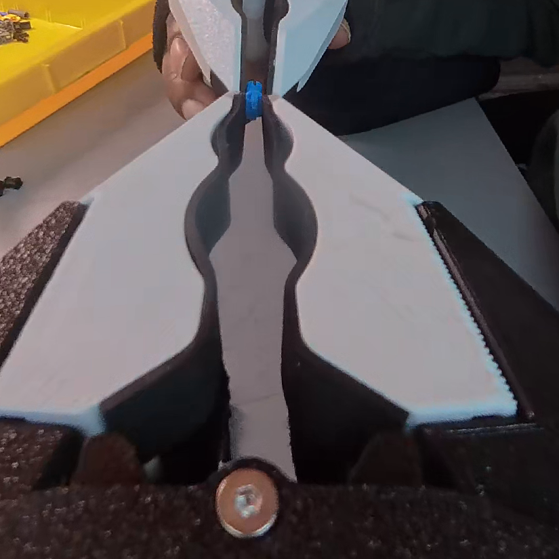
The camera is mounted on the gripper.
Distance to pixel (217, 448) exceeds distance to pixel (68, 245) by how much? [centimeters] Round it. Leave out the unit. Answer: 13
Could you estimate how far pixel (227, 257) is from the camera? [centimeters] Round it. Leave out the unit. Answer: 29
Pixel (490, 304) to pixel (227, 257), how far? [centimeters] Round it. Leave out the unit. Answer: 21
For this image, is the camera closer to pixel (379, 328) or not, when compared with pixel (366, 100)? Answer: Yes.
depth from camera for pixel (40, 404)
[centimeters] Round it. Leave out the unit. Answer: 7
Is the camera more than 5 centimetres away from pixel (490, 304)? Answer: Yes.
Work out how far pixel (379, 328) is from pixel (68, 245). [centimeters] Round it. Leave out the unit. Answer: 5
